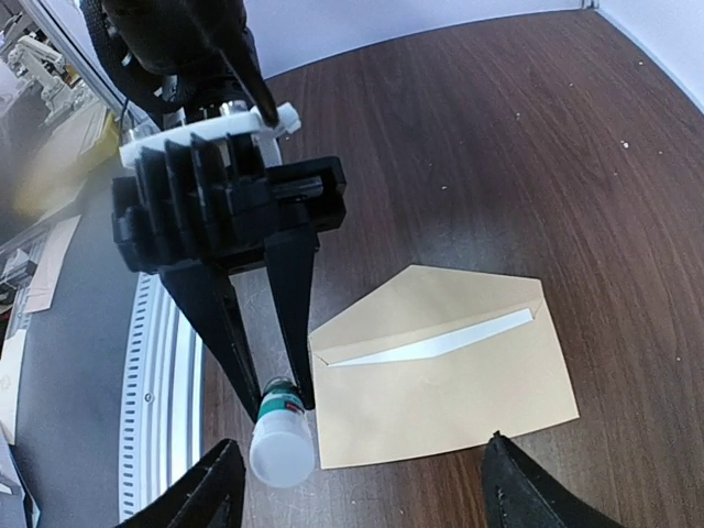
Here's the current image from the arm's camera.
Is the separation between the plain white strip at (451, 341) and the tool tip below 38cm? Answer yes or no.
yes
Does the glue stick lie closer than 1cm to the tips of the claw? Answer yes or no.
no
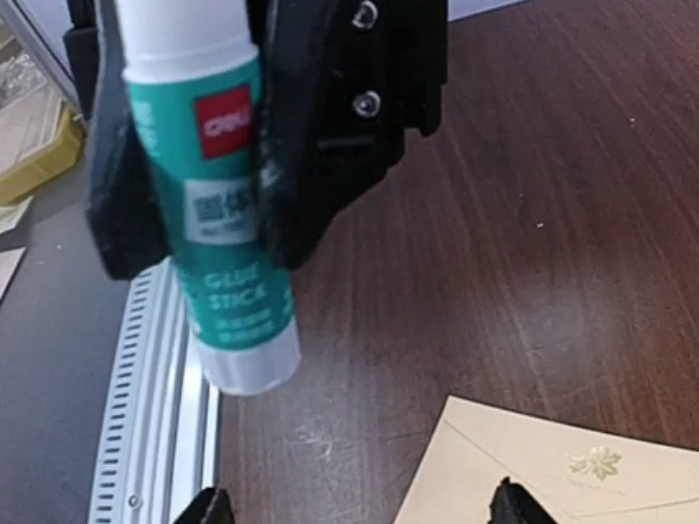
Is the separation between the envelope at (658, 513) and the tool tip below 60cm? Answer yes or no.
yes
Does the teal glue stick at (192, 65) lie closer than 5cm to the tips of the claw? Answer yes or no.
no
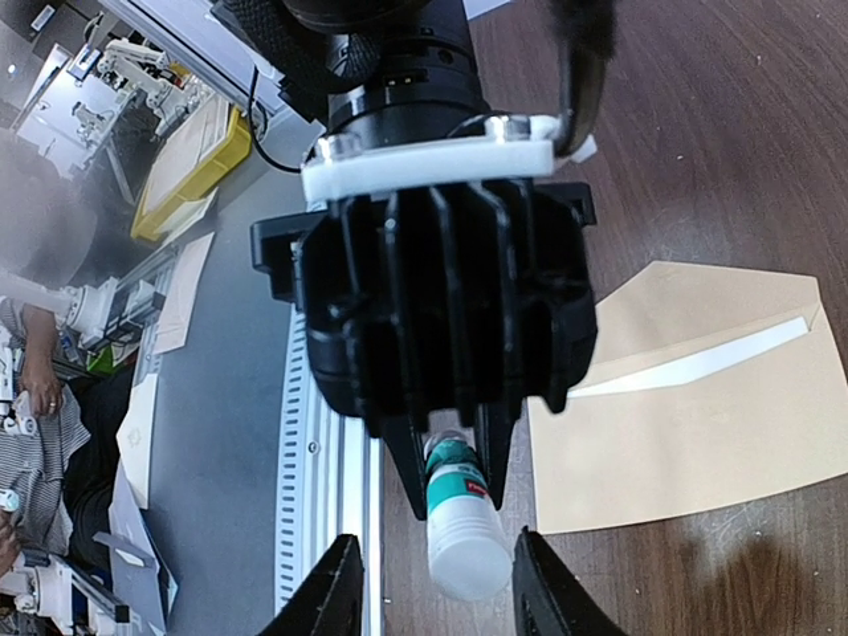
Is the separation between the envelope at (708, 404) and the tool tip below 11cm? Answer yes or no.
no
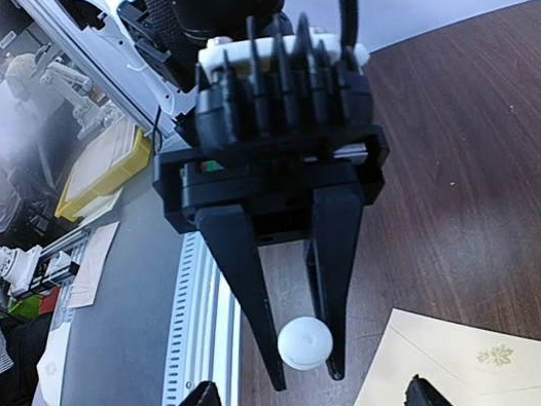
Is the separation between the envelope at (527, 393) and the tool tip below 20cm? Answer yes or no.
no
